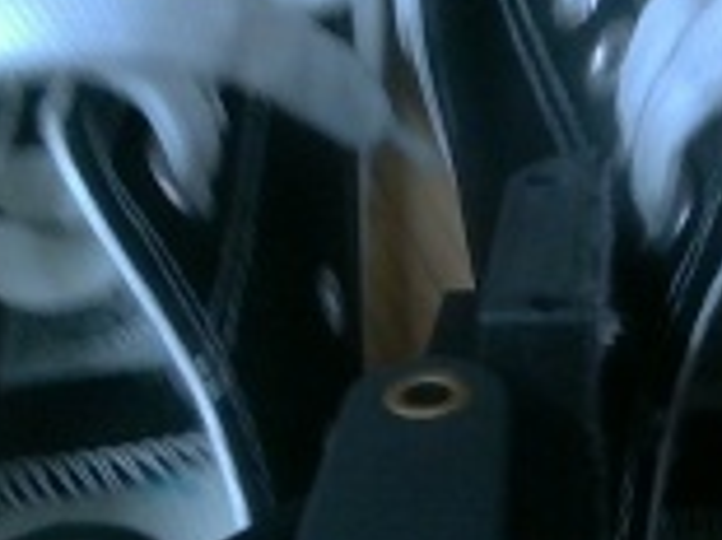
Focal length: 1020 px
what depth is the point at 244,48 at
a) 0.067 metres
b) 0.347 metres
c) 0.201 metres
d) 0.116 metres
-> d
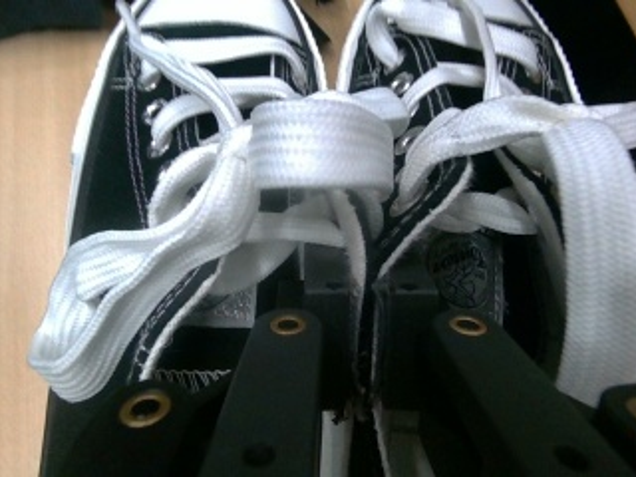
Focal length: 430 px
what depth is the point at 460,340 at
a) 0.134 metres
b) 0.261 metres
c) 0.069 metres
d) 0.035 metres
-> c
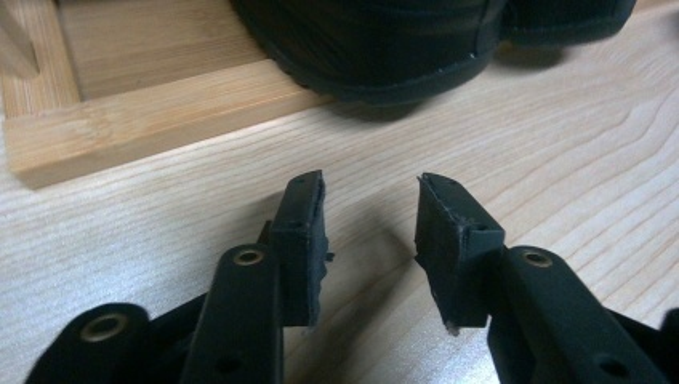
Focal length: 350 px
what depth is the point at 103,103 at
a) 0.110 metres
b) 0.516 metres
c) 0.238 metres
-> a
